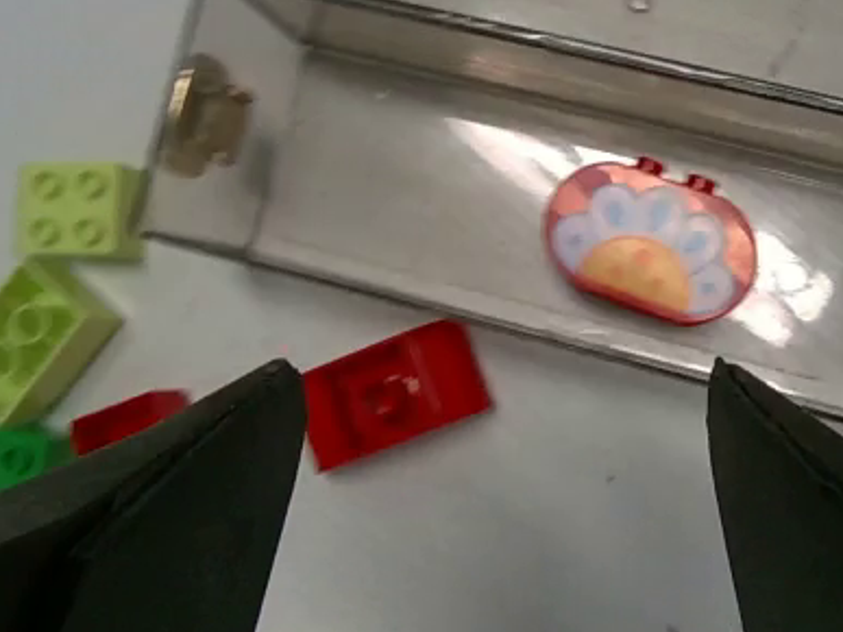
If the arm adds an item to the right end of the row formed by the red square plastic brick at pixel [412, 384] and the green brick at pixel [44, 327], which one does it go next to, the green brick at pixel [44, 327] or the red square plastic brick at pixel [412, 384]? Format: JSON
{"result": "the red square plastic brick"}
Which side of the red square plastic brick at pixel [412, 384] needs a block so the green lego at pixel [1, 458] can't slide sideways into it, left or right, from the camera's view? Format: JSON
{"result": "left"}
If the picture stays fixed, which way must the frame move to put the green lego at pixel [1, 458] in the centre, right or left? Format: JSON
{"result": "left"}
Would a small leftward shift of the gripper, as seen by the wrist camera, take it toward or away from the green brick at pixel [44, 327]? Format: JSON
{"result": "toward"}
